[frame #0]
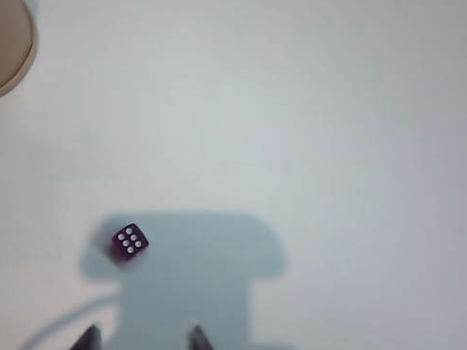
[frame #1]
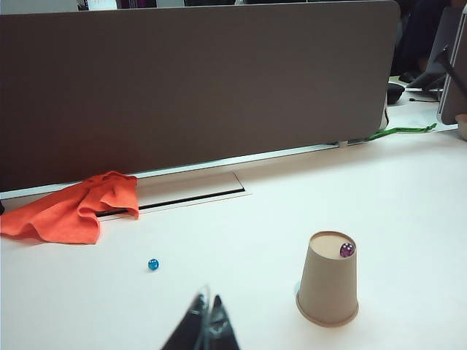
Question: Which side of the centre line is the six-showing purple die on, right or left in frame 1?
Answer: right

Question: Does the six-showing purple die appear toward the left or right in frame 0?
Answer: left

